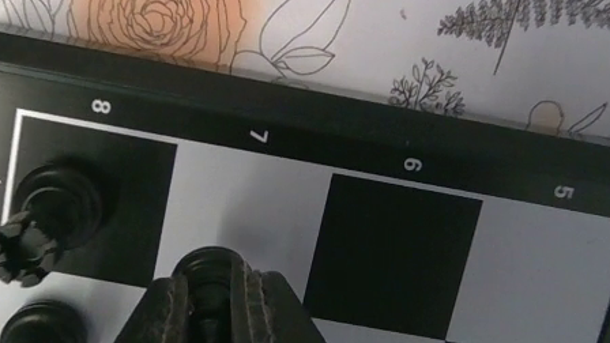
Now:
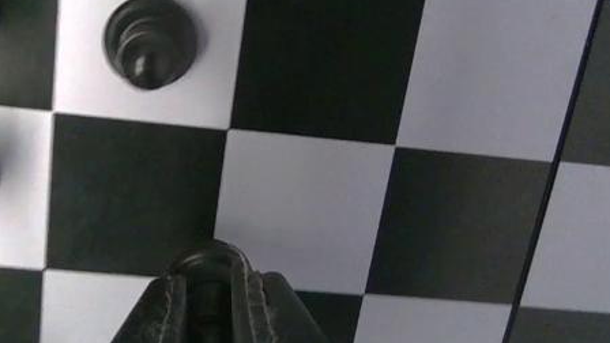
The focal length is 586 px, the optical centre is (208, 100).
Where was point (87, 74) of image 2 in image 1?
hidden
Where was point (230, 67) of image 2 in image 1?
[305, 265]
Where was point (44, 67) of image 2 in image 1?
[148, 252]
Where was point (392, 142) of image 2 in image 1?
[443, 337]
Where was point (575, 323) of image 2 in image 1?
out of view
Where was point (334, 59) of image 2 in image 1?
[396, 263]
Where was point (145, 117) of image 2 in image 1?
hidden
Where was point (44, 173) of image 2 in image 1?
hidden
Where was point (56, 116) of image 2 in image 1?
hidden
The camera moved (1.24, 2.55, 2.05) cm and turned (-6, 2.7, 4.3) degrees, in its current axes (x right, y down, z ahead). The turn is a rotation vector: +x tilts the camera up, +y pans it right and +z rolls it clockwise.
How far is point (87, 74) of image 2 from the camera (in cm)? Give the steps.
Match in image 1: hidden, so can't triangulate
Depth: about 10.3 cm
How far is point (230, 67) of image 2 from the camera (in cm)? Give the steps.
Match in image 1: (305, 265)
Lens distortion: small
With the camera's turn undone = (305, 265) rotated by (6, -2.7, -4.3) degrees = (284, 193)
Parallax in y = 193 - 67 = 126 px
Pixels from centre = 193 - 100 = 93 px
Depth = (focal length * move down - pixels from centre * move ahead) / parallax = (586 * 2.55 - 93 * 2.05) / 126 = (1494.3 - 190.65) / 126 = 1303.65 / 126 = 10.3 cm
